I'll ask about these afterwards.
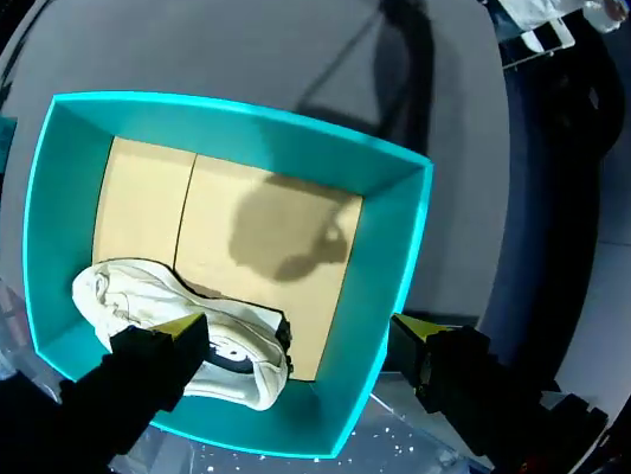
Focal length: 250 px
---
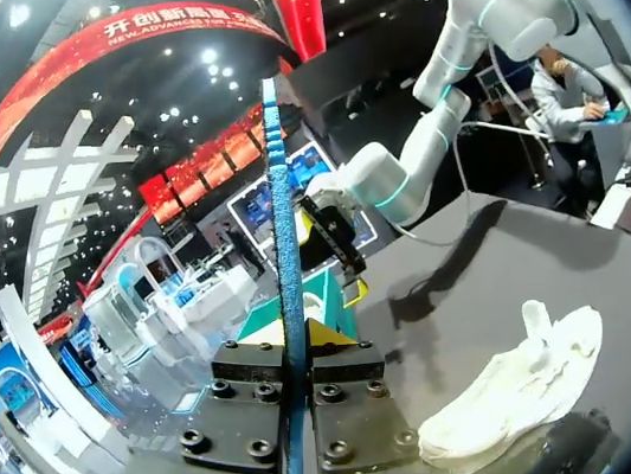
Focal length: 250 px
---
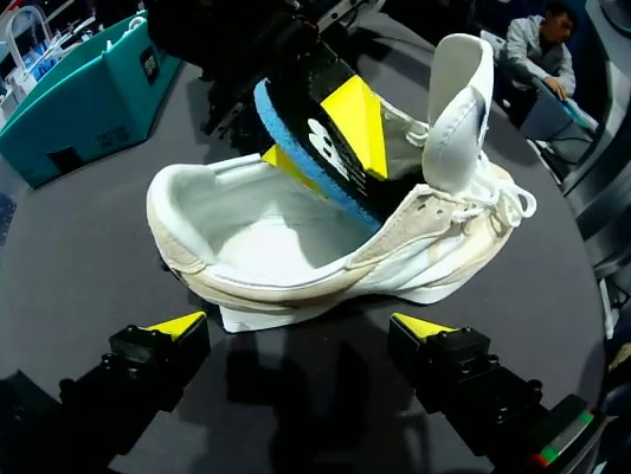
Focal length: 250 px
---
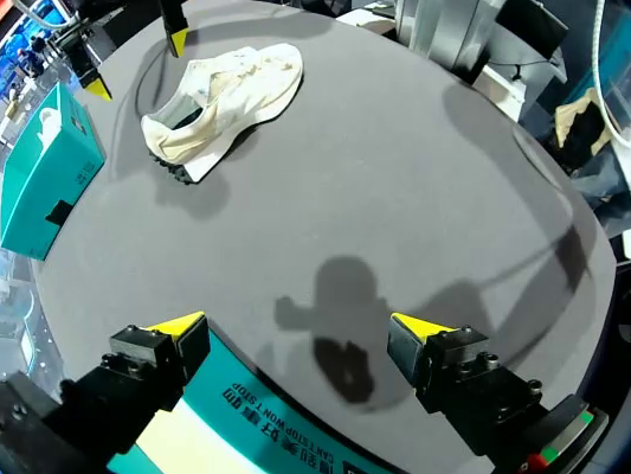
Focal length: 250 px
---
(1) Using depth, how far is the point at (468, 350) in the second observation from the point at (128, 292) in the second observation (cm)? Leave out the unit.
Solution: 693.6
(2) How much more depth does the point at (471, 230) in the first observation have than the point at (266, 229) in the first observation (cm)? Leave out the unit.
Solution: 5.0
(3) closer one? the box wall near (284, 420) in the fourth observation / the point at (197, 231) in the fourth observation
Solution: box wall near (284, 420) in the fourth observation
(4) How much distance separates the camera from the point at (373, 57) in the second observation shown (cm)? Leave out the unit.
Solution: 195.5
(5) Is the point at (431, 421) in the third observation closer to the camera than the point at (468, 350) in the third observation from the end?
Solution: yes
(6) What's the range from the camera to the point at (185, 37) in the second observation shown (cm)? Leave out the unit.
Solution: 290.2
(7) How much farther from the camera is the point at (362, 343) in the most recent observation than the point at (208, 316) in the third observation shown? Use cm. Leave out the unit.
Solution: 9.7
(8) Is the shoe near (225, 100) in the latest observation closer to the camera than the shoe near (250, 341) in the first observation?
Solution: no
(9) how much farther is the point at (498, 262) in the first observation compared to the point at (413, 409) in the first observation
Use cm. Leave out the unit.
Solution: 16.8
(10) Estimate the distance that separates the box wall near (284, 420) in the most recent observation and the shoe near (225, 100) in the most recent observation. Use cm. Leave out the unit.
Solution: 39.8
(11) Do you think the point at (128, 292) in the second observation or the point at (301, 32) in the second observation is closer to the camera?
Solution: point at (301, 32) in the second observation
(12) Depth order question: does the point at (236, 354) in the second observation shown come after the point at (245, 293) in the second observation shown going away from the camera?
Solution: no
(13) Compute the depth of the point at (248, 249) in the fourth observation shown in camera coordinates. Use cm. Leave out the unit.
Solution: 30.5
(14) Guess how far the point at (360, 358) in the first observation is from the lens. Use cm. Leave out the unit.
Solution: 20.7
